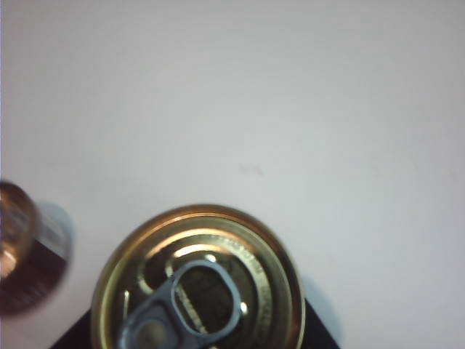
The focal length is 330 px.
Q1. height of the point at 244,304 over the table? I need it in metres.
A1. 0.076

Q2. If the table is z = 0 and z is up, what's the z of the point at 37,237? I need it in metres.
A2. 0.033

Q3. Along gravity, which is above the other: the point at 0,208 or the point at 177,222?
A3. point at 177,222

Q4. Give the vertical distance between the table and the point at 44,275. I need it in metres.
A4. 0.016

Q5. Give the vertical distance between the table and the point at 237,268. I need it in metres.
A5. 0.077

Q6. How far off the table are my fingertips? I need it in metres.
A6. 0.065

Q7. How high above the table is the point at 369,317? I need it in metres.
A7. 0.000

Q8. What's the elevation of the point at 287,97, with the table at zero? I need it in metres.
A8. 0.000

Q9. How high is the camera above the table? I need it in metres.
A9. 0.165

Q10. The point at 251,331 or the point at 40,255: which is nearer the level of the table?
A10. point at 40,255

